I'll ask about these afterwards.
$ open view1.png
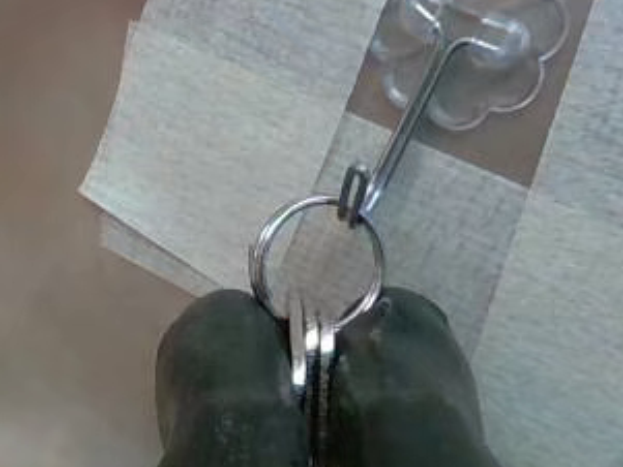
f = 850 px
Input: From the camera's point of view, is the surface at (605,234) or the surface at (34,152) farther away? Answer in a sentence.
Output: Out of the surface at (34,152) and the surface at (605,234), the one further from the camera is the surface at (34,152).
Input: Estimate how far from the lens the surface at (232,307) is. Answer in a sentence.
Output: Measured from the camera, the surface at (232,307) is 11.1 centimetres away.
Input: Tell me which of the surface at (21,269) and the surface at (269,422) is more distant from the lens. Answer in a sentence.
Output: Looking at the surface at (21,269) and the surface at (269,422), the one further back is the surface at (21,269).
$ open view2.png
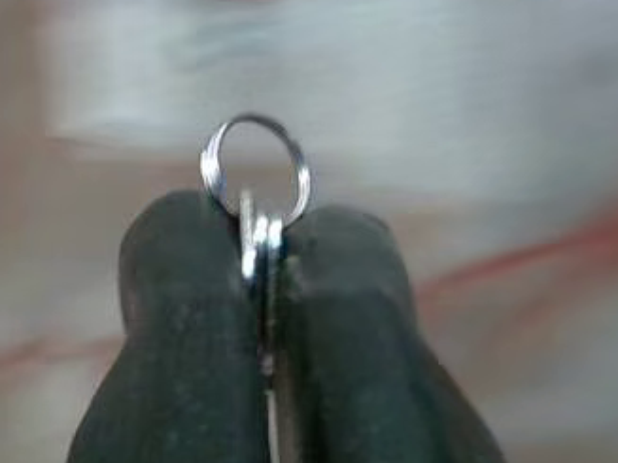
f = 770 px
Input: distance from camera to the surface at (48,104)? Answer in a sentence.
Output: Relative to the camera, the surface at (48,104) sits at a depth of 17.0 centimetres.
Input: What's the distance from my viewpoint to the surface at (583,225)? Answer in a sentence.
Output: From the lens, the surface at (583,225) is about 14.0 centimetres away.
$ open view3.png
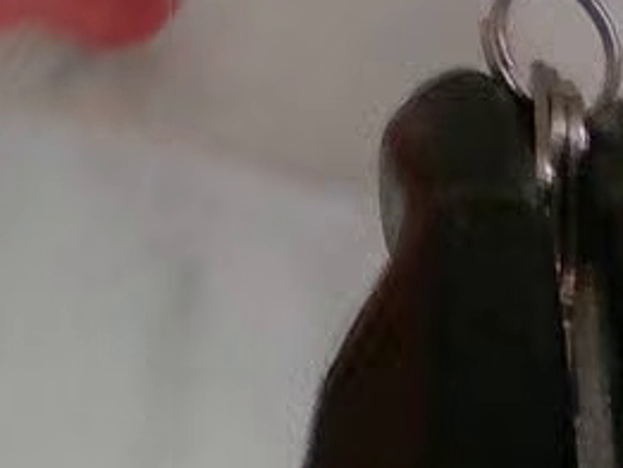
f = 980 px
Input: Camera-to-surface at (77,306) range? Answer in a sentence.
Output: The depth of the surface at (77,306) is 67.8 centimetres.
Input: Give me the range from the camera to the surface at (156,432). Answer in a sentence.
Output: The distance between the lens and the surface at (156,432) is 67.7 centimetres.
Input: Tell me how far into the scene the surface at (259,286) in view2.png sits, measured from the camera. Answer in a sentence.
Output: Along the camera's viewing axis, the surface at (259,286) in view2.png is 8.8 centimetres out.
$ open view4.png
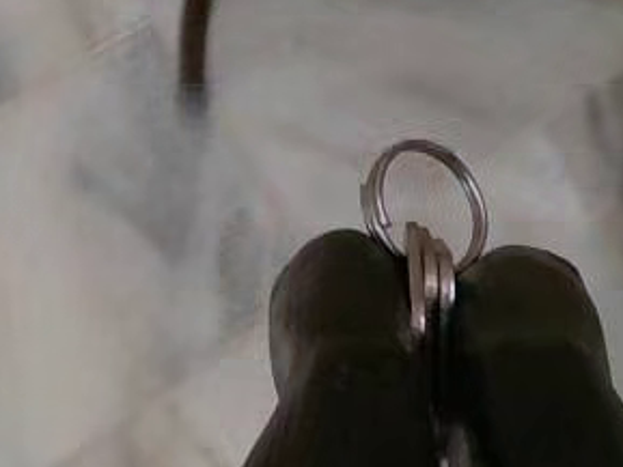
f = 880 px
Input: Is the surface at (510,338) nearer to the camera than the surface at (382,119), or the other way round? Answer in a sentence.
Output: Comparing how far the surface at (382,119) and the surface at (510,338) are from the camera, the nearer is the surface at (510,338).
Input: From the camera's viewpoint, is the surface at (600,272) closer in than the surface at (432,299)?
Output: no
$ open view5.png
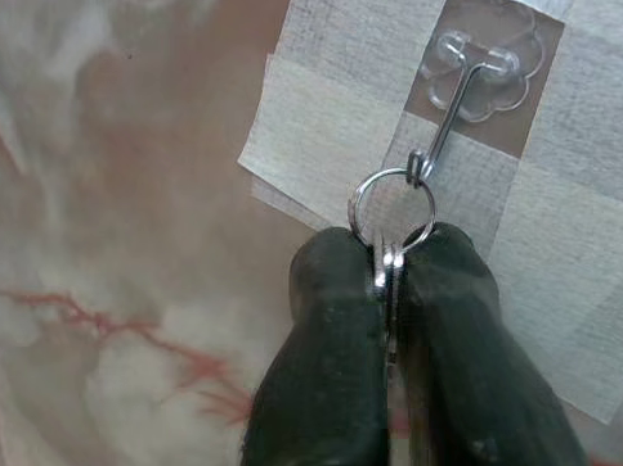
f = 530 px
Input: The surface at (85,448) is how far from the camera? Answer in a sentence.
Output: The estimated depth of the surface at (85,448) from the camera is 19.2 centimetres.
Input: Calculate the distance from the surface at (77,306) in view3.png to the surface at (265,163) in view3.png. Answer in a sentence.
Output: A straight line from the surface at (77,306) in view3.png to the surface at (265,163) in view3.png would be 15.4 centimetres long.
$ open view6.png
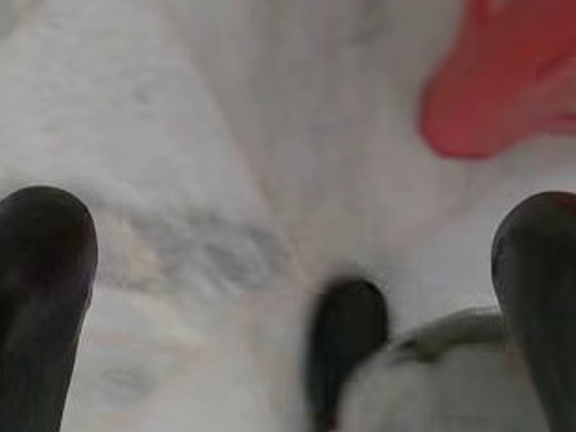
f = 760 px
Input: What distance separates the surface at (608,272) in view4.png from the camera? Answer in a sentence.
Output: Judging by eye, the surface at (608,272) in view4.png is 65.0 centimetres from the camera.
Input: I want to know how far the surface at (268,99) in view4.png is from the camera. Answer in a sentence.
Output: The surface at (268,99) in view4.png has a depth from the camera of 69.6 centimetres.
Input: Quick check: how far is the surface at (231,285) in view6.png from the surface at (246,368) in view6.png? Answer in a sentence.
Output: The vector from the surface at (231,285) in view6.png to the surface at (246,368) in view6.png has a length of 7.1 centimetres.
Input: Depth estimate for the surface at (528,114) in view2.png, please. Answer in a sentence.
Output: Measured from the camera, the surface at (528,114) in view2.png is 13.6 centimetres away.
